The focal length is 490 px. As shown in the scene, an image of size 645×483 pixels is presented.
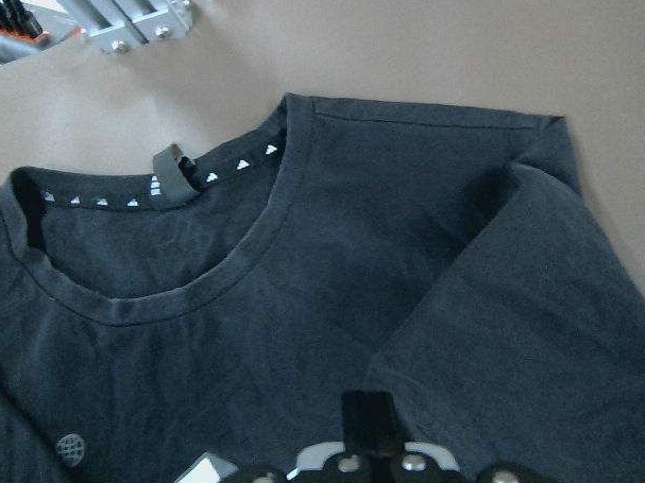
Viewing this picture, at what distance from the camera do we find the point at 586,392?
230 mm

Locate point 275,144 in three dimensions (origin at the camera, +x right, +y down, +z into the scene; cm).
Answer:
(-3.1, -6.4, 32.5)

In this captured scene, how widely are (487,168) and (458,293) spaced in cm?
8.0

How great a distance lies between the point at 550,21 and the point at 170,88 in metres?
0.280

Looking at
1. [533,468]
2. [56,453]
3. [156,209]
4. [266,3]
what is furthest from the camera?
[266,3]

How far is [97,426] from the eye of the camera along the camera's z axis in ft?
0.954

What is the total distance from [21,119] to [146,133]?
13.2 centimetres

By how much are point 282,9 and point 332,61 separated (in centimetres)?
7.1

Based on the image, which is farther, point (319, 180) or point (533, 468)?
point (319, 180)

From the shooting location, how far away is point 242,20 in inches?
15.36

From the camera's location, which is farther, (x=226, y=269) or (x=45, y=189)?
(x=45, y=189)

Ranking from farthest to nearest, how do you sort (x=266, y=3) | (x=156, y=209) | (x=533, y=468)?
1. (x=266, y=3)
2. (x=156, y=209)
3. (x=533, y=468)

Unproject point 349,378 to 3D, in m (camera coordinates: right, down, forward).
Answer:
(0.014, 0.073, 0.262)

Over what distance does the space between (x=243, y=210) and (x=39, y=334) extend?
0.519ft

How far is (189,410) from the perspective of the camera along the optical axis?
0.279 meters

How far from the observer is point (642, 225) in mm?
259

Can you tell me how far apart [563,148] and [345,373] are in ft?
0.583

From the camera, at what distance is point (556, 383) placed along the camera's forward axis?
23.3 cm

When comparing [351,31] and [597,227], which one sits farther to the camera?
[351,31]

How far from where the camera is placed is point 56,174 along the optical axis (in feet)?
1.184

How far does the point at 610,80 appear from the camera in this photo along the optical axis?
30.0 cm

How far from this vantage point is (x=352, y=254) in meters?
0.285

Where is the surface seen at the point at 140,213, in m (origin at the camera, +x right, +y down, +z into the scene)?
(-0.125, -0.019, 0.340)
